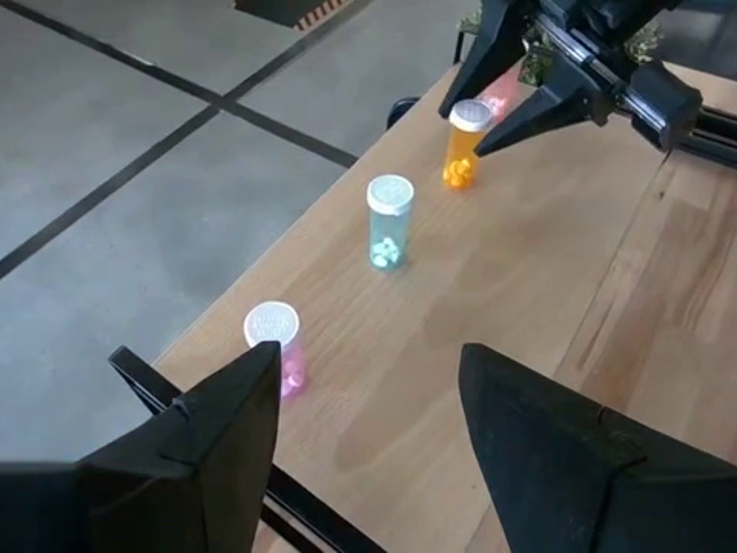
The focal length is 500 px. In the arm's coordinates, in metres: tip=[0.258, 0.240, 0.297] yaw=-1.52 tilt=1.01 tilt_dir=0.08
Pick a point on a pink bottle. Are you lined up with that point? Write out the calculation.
Pink bottle: pixel (272, 323)
Where the gripper would land if it went straight down: (374, 529)
Gap right in the image ≈ -0.045 m
Gap up in the image ≈ 0.077 m
Image right, in the arm's axes = (cos(yaw), sin(yaw)) = (cos(-1.52), sin(-1.52)) = (0.051, -0.999)
Image up, in the arm's axes = (-sin(yaw), cos(yaw)) = (0.999, 0.051)
Move = gap right × image right + gap up × image up = -0.045 × (0.051, -0.999) + 0.077 × (0.999, 0.051) = (0.075, 0.049) m
Target = tip + move = (0.258, 0.240) + (0.075, 0.049) = (0.333, 0.289) m
Length of the move = √(0.075² + 0.049²) = 0.090 m
Lined up (within 0.02 m)? 0.090 ≥ 0.02, so no
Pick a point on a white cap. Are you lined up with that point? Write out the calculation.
White cap: pixel (390, 189)
Where the gripper would land if it went straight down: (374, 529)
Gap right in the image ≈ 0.017 m
Gap up in the image ≈ 0.166 m
Image right, in the arm's axes = (cos(yaw), sin(yaw)) = (cos(-1.52), sin(-1.52)) = (0.051, -0.999)
Image up, in the arm's axes = (-sin(yaw), cos(yaw)) = (0.999, 0.051)
Move = gap right × image right + gap up × image up = 0.017 × (0.051, -0.999) + 0.166 × (0.999, 0.051) = (0.167, -0.009) m
Target = tip + move = (0.258, 0.240) + (0.167, -0.009) = (0.425, 0.231) m
Length of the move = √(0.167² + (-0.009)²) = 0.167 m
Lined up (within 0.02 m)? 0.167 ≥ 0.02, so no
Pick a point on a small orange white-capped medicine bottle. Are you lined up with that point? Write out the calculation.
Small orange white-capped medicine bottle: pixel (473, 117)
Where the gripper would land if it went straight down: (374, 529)
Gap right in the image ≈ 0.077 m
Gap up in the image ≈ 0.234 m
Image right, in the arm's axes = (cos(yaw), sin(yaw)) = (cos(-1.52), sin(-1.52)) = (0.051, -0.999)
Image up, in the arm's axes = (-sin(yaw), cos(yaw)) = (0.999, 0.051)
Move = gap right × image right + gap up × image up = 0.077 × (0.051, -0.999) + 0.234 × (0.999, 0.051) = (0.238, -0.065) m
Target = tip + move = (0.258, 0.240) + (0.238, -0.065) = (0.496, 0.175) m
Length of the move = √(0.238² + (-0.065)²) = 0.247 m
Lined up (within 0.02 m)? 0.247 ≥ 0.02, so no
